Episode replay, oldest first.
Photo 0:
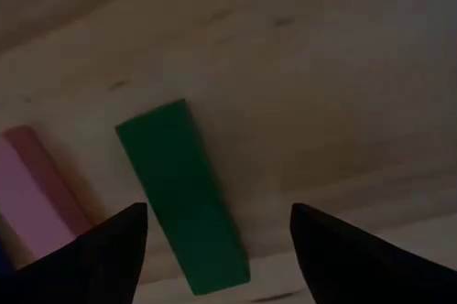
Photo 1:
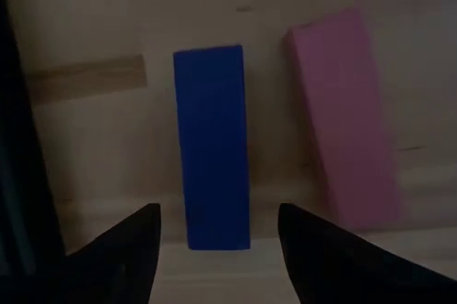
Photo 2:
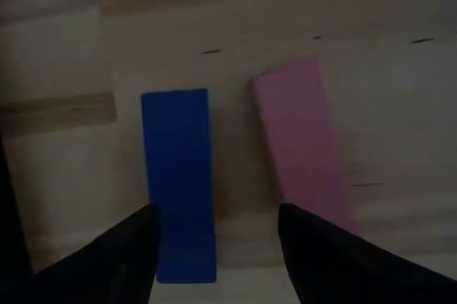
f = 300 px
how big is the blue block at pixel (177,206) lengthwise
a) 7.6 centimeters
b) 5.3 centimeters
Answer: a) 7.6 centimeters
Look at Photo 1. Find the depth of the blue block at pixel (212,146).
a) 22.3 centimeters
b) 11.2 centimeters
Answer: b) 11.2 centimeters
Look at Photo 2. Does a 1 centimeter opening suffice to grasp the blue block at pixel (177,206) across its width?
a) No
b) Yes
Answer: a) No
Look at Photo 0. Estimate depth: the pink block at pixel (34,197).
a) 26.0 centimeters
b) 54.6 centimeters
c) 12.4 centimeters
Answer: c) 12.4 centimeters
